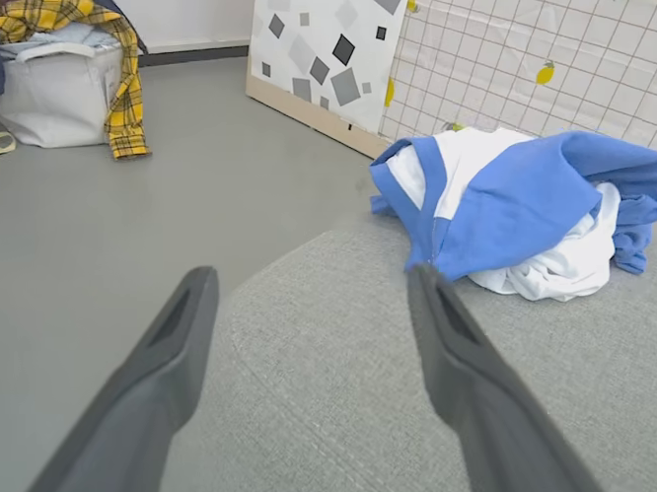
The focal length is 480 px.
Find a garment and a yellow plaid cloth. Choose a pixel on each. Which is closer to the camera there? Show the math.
Garment: at (507, 191), depth ≈ 32.6 cm
Yellow plaid cloth: at (60, 6), depth ≈ 102.6 cm
Compare the depths: 32.6 < 102.6
Answer: garment
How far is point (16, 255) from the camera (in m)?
0.885
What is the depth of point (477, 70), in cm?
109.6
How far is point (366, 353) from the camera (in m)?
0.308
